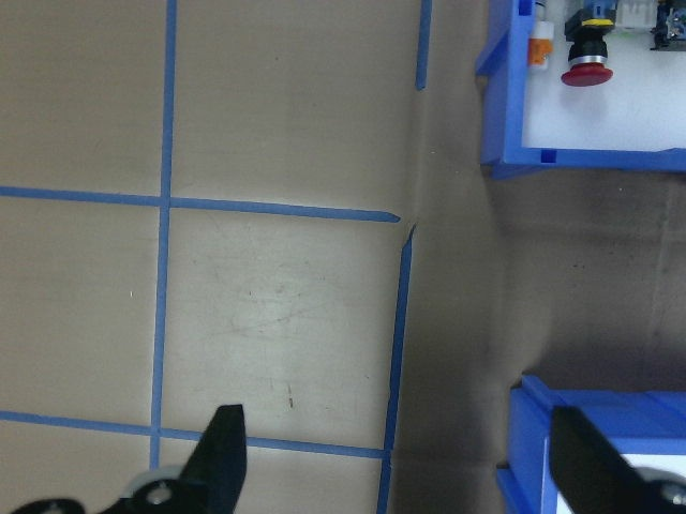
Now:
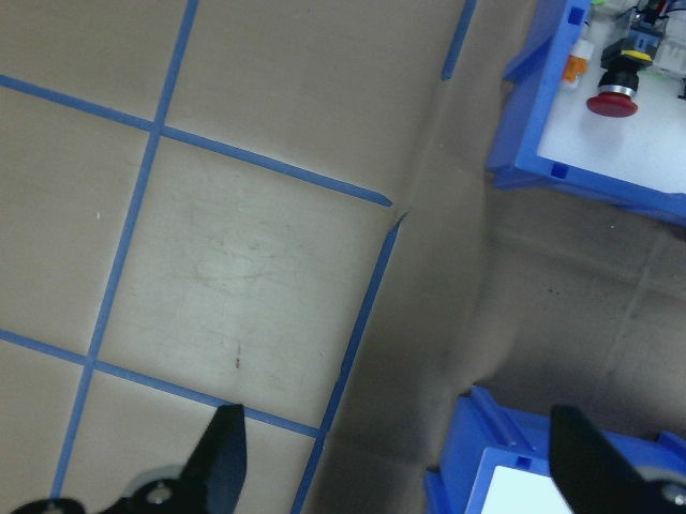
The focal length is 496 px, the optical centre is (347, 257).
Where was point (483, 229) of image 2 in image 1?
[494, 222]
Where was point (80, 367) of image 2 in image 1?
[147, 438]
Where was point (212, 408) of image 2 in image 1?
[276, 451]
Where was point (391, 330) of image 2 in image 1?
[428, 339]
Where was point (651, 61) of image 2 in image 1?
[613, 24]
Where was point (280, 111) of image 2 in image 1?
[274, 158]
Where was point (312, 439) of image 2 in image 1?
[378, 460]
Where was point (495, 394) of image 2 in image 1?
[546, 378]
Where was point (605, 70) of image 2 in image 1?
[571, 43]
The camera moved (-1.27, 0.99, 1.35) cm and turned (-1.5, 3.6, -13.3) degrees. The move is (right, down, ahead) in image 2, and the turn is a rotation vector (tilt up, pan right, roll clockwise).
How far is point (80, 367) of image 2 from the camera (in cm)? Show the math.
In image 1: (147, 438)
Lens distortion: small
With the camera's turn undone = (147, 438) rotated by (1.5, -3.6, 13.3) degrees = (76, 373)
Parallax in y = 373 − 367 = 6 px, too small to triangulate
Depth ≈ 48.7 cm
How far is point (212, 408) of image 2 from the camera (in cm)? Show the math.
In image 1: (276, 451)
Lens distortion: small
With the camera's turn undone = (276, 451) rotated by (1.5, -3.6, 13.3) degrees = (203, 414)
Parallax in x = 203 − 212 = -9 px, too small to triangulate
Depth ≈ 48.7 cm
